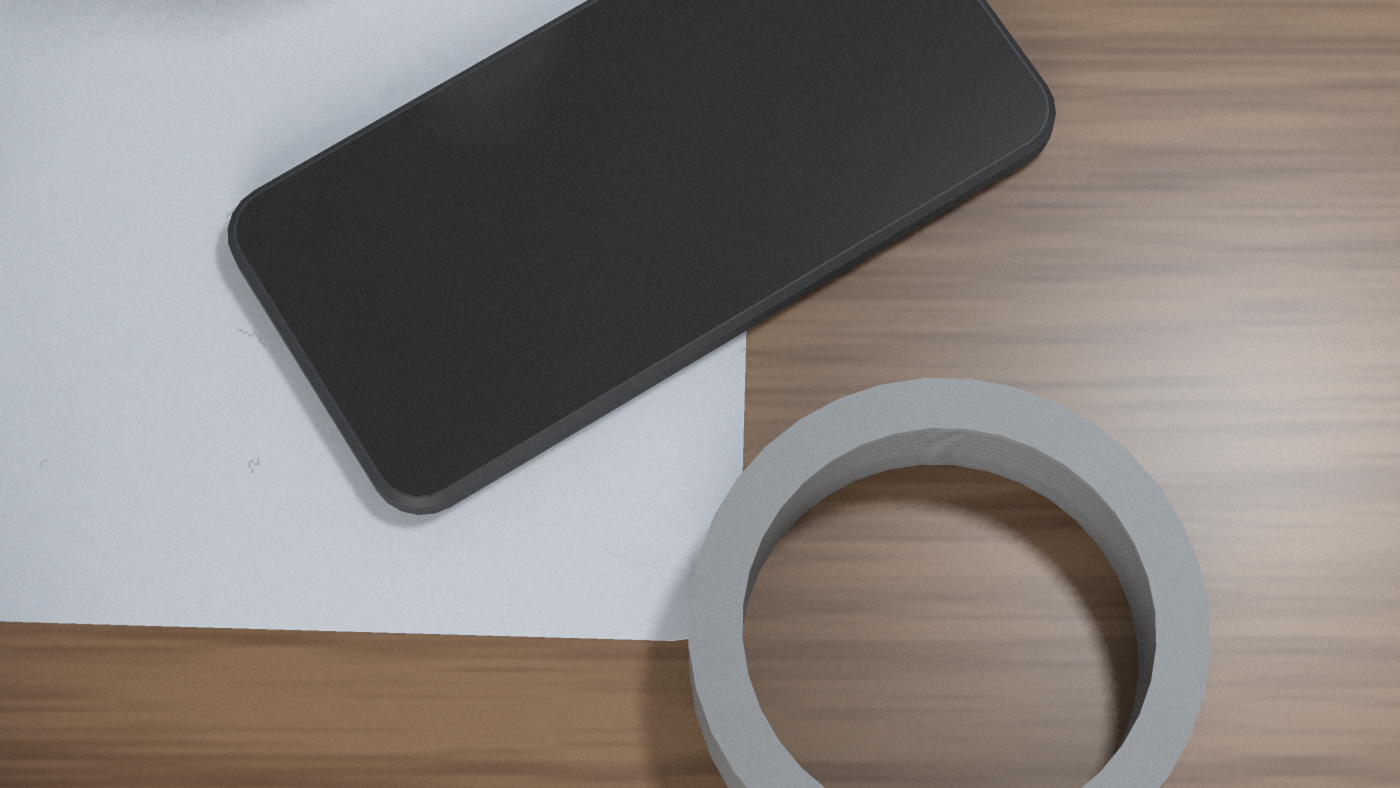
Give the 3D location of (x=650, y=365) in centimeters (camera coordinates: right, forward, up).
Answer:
(-1.0, 58.7, 0.6)

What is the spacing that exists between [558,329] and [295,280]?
53mm

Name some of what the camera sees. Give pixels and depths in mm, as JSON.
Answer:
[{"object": "phone", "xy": [616, 212], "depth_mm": 597}]

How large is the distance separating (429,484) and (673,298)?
60 mm

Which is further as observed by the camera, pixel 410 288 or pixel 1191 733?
pixel 410 288

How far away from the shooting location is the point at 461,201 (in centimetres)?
59.7

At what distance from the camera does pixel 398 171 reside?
0.60 metres

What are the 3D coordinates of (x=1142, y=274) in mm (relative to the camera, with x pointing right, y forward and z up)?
(88, 602, 24)

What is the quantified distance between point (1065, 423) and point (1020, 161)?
64 millimetres

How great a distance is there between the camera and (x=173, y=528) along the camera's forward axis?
585 millimetres

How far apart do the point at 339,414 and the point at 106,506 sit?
0.161ft

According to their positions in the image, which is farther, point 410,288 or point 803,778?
point 410,288

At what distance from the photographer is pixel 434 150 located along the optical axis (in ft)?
1.97

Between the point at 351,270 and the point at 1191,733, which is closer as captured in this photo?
the point at 1191,733

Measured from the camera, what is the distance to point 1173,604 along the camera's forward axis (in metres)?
0.56

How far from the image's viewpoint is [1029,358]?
1.957 ft

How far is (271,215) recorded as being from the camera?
597 mm

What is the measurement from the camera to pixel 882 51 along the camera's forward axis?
1.992ft
